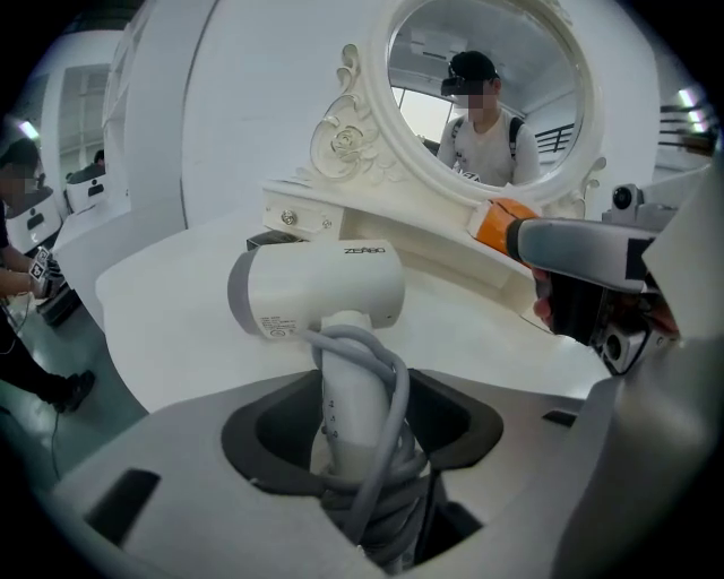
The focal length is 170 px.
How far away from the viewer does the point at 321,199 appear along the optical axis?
0.251 meters

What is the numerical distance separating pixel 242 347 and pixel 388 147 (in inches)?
15.80

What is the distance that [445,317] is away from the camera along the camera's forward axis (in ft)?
0.752

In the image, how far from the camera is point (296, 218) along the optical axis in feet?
0.921

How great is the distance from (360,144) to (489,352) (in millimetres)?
428

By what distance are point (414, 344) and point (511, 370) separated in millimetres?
150

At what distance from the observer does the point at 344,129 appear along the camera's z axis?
0.273 m

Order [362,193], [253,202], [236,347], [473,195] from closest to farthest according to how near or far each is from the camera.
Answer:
[236,347], [473,195], [362,193], [253,202]

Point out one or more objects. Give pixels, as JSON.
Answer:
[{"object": "grey rubbery cord", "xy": [379, 372]}]

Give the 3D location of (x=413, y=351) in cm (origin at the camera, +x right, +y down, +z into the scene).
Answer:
(5.6, 7.0, 17.6)

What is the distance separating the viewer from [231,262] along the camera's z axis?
0.213 m

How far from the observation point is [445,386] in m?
0.064

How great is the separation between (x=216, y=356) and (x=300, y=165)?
0.414 meters

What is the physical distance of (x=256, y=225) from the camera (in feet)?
1.024

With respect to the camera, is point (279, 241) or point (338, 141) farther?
point (338, 141)

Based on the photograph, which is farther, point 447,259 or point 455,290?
point 447,259

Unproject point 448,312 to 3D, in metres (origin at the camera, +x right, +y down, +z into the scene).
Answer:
(0.129, 0.038, 0.238)

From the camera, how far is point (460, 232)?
260 mm
